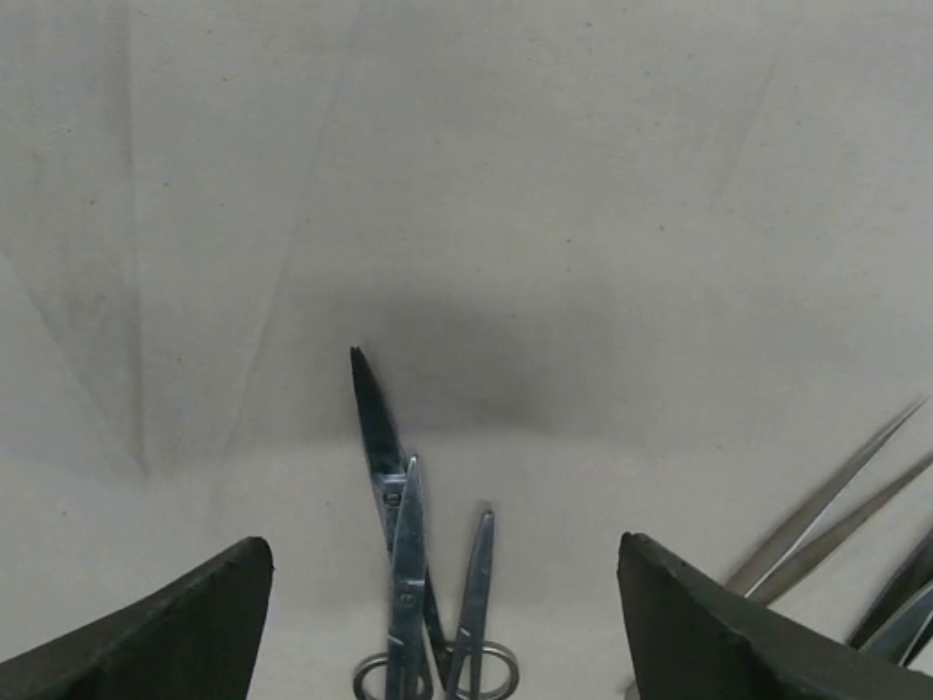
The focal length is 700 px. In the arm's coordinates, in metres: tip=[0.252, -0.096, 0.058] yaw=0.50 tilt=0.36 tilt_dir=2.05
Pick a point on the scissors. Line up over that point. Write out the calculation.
Scissors: at (379, 432)
Where the gripper would land: (450, 444)
Offset right in the picture ≈ -0.019 m
Offset up in the picture ≈ 0.005 m
Picture right, in the arm's axes = (cos(yaw), sin(yaw)) = (cos(0.50), sin(0.50)) = (0.878, 0.479)
Picture up, in the arm's axes = (-sin(yaw), cos(yaw)) = (-0.479, 0.878)
Move = offset right × picture right + offset up × picture up = -0.019 × (0.878, 0.479) + 0.005 × (-0.479, 0.878) = (-0.019, -0.005) m
Goal = tip + move = (0.252, -0.096) + (-0.019, -0.005) = (0.233, -0.101) m
Distance to move = √((-0.019)² + (-0.005)²) = 0.01965 m
Lined up already (within 0.02 m)? 0.01965 < 0.02, so yes
